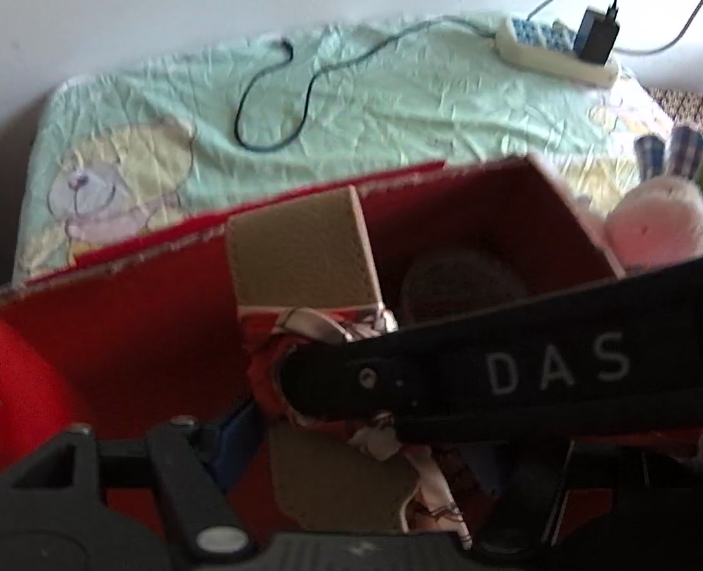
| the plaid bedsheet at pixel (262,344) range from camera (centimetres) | Not visible. |
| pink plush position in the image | (655,228) |
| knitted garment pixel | Knitted garment not found. |
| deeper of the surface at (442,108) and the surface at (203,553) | surface at (442,108) |
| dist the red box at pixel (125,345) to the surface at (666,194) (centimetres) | 34.1 |
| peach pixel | Peach not found. |
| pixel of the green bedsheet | (384,112) |
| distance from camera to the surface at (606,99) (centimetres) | 52.5 |
